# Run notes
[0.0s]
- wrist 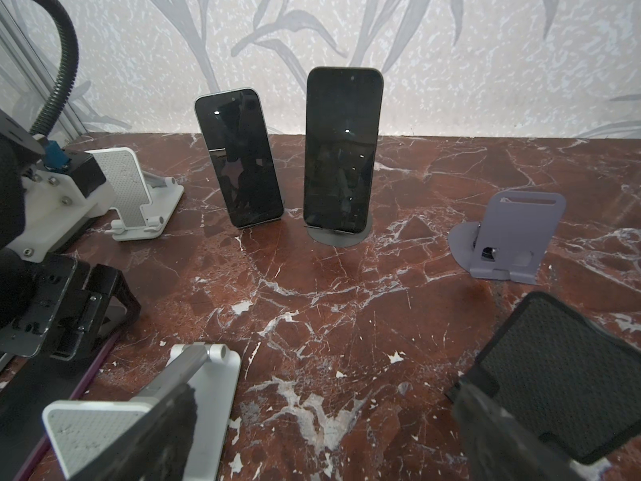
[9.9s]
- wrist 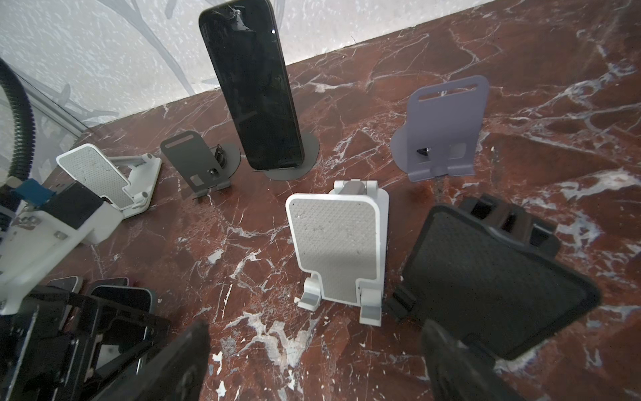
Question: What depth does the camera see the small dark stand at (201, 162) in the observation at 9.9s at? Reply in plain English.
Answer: 30.6 cm, roughly.

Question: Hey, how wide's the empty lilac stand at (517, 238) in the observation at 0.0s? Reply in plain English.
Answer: 10.0 cm, roughly.

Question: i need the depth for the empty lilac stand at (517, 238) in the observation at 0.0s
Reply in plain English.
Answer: About 24.7 cm from the camera.

